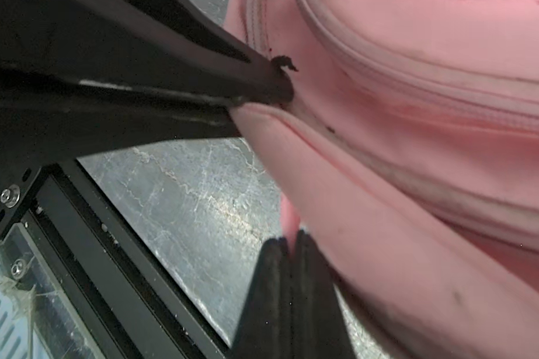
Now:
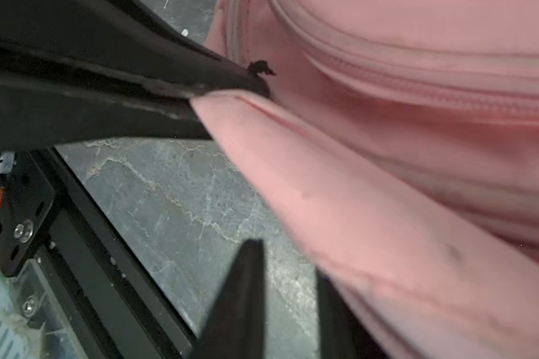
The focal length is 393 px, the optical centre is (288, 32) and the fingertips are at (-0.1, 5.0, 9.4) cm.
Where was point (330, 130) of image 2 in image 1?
[350, 138]
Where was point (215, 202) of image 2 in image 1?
[212, 176]
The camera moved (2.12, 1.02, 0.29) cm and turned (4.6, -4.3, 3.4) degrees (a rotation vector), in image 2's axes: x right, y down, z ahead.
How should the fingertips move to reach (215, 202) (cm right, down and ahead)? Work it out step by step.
Same point in image 1: (212, 176)
Lens distortion: small
Without the rotation = (212, 176) rotated by (-4.6, 4.3, -3.4) degrees = (250, 215)
Disparity in x = 250 - 215 = 35 px
Pixels from centre = 250 - 288 = -38 px
Depth = (focal length * move right - pixels from centre * move ahead) / disparity = (393 * 2.12 - (-38) * 0.29) / 35 = (833.16 - (-11.02)) / 35 = 844.18 / 35 = 24.1 cm
Right of the camera: about -4.4 cm
Down from the camera: about 9.8 cm
Offset = (right, down, depth) - fingertips = (-4.4, 9.8, 24.1) - (-0.1, 5.0, 9.4) = (-4.3, 4.8, 14.7) cm
Between the fingers? no
